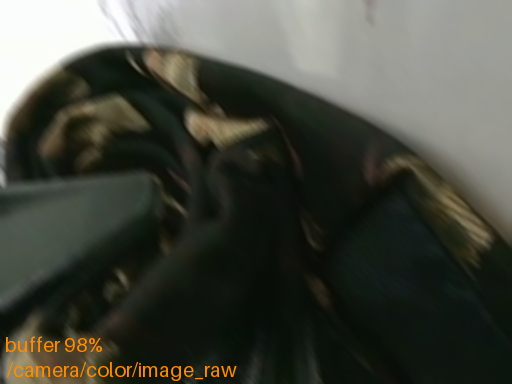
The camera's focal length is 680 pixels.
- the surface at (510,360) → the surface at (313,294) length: 39 millimeters.
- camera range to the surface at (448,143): 80 millimeters.
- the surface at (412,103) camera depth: 82 millimeters.
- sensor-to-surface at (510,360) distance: 83 millimeters.
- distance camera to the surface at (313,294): 114 millimeters.
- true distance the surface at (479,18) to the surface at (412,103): 18 millimeters.
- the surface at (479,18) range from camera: 65 millimeters.
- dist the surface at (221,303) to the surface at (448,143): 44 millimeters.
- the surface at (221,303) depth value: 104 millimeters.
